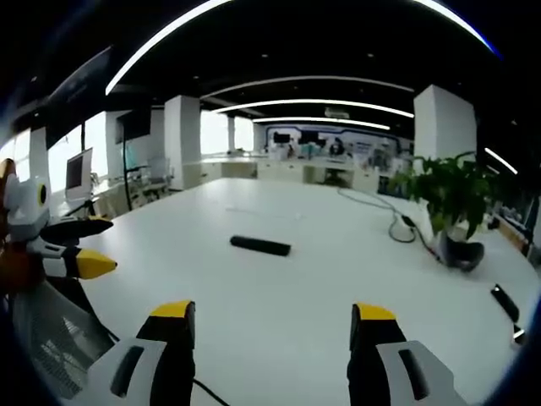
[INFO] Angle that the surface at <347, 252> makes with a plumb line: 90°
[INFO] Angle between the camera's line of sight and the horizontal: 18°
